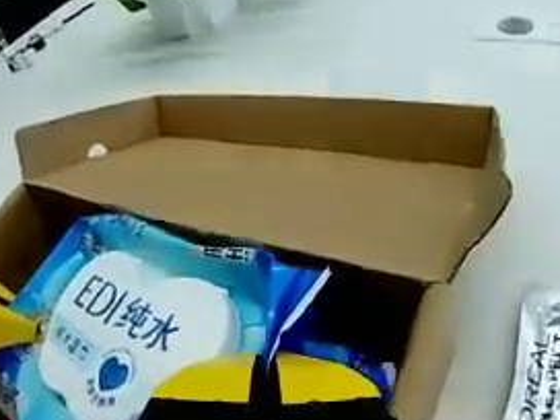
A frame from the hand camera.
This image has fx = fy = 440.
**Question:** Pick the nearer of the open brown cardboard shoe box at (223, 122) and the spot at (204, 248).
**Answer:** The spot at (204, 248).

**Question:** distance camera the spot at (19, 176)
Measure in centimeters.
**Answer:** Roughly 50.5 centimeters.

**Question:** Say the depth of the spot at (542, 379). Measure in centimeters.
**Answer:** Roughly 17.3 centimeters.

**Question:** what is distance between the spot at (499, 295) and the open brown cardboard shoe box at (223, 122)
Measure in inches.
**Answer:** Roughly 9.8 inches.

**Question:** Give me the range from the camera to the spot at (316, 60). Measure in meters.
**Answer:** Roughly 0.442 meters.

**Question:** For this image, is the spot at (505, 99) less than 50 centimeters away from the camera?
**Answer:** Yes.

